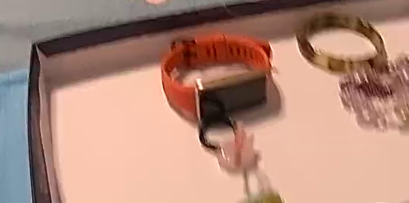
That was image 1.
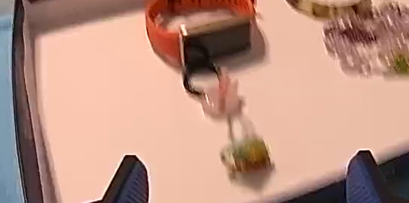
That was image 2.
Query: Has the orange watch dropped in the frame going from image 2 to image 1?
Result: Yes
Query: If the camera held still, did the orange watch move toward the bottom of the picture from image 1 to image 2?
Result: No
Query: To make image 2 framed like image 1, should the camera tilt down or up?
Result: Up
